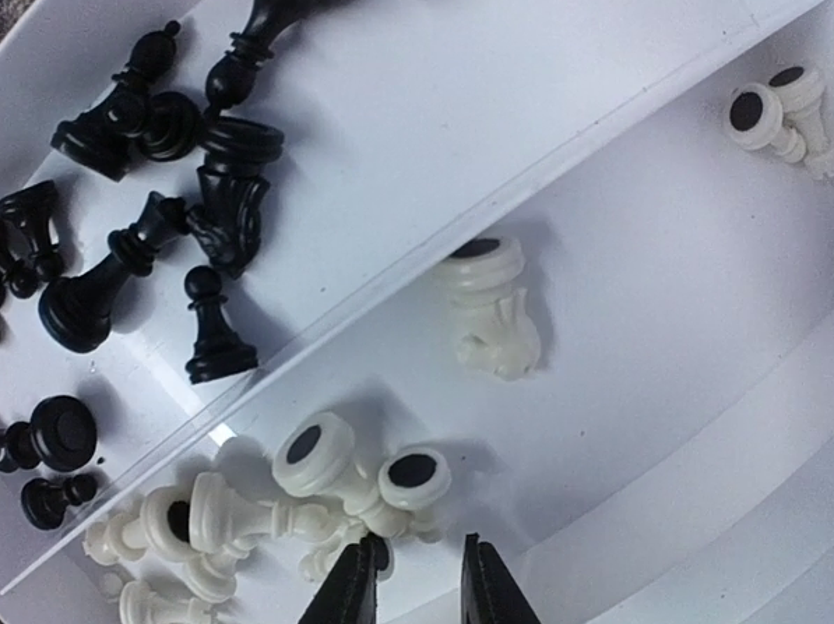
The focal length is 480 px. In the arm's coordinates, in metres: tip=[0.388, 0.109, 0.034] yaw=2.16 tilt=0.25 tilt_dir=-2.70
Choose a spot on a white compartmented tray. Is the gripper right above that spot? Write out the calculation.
White compartmented tray: at (692, 257)
Spot straight below the gripper: (417, 528)
Offset right in the image: about 0.064 m
Offset up in the image: about 0.064 m
Image right, in the arm's axes = (cos(yaw), sin(yaw)) = (cos(2.16), sin(2.16)) = (-0.556, 0.831)
Image up, in the arm's axes = (-sin(yaw), cos(yaw)) = (-0.831, -0.556)
Move = offset right * image right + offset up * image up = 0.064 * (-0.556, 0.831) + 0.064 * (-0.831, -0.556) = (-0.089, 0.018) m
Goal = tip + move = (0.388, 0.109) + (-0.089, 0.018) = (0.299, 0.127) m
Distance to move = sqrt((-0.089)^2 + 0.018^2) = 0.091 m
Lined up (within 0.02 m)? 0.091 >= 0.02, so no
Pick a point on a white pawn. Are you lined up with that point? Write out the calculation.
White pawn: at (313, 465)
Spot straight below the gripper: (417, 528)
Offset right in the image: about -0.020 m
Offset up in the image: about 0.023 m
Image right, in the arm's axes = (cos(yaw), sin(yaw)) = (cos(2.16), sin(2.16)) = (-0.556, 0.831)
Image up, in the arm's axes = (-sin(yaw), cos(yaw)) = (-0.831, -0.556)
Move = offset right * image right + offset up * image up = -0.020 * (-0.556, 0.831) + 0.023 * (-0.831, -0.556) = (-0.008, -0.029) m
Goal = tip + move = (0.388, 0.109) + (-0.008, -0.029) = (0.380, 0.080) m
Distance to move = sqrt((-0.008)^2 + (-0.029)^2) = 0.030 m
Lined up (within 0.02 m)? 0.030 >= 0.02, so no
